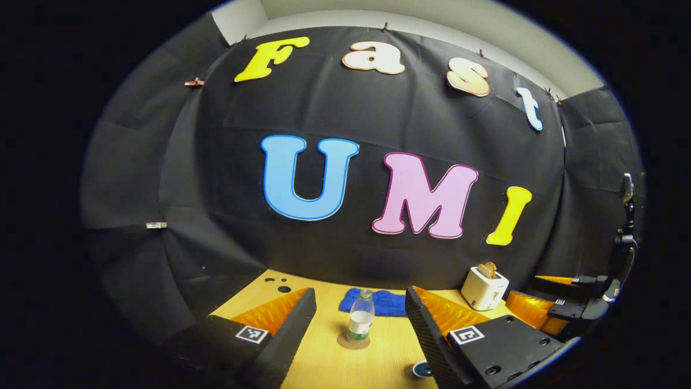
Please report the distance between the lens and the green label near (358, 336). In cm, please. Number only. 36.4
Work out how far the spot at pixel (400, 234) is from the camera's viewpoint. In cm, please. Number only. 66.5
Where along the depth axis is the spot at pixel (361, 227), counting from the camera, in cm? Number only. 67.4
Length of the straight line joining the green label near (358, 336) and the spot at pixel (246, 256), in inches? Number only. 23.6
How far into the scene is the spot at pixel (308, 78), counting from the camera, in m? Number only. 0.610
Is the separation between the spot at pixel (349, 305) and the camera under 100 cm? Yes.
